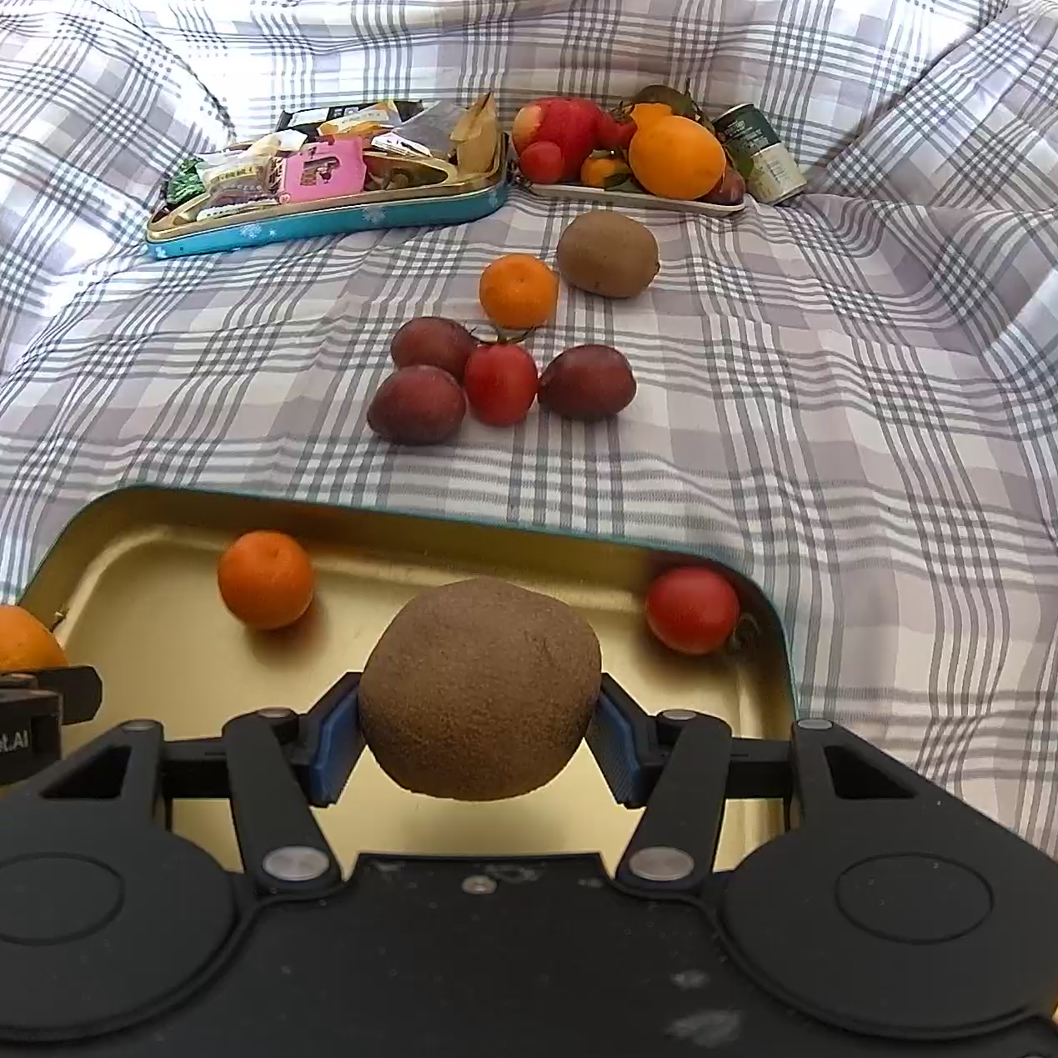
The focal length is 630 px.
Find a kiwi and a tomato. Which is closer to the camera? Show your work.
Kiwi: pixel (478, 684), depth ≈ 11.3 cm
Tomato: pixel (691, 605), depth ≈ 22.3 cm
Compare the depths: 11.3 < 22.3
Answer: kiwi
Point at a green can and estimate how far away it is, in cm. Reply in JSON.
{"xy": [760, 157], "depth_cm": 43.6}
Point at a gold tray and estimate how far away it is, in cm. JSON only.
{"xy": [131, 571], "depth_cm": 26.0}
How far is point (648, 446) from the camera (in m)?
0.271
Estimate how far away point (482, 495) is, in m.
0.259
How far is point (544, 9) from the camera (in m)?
0.403
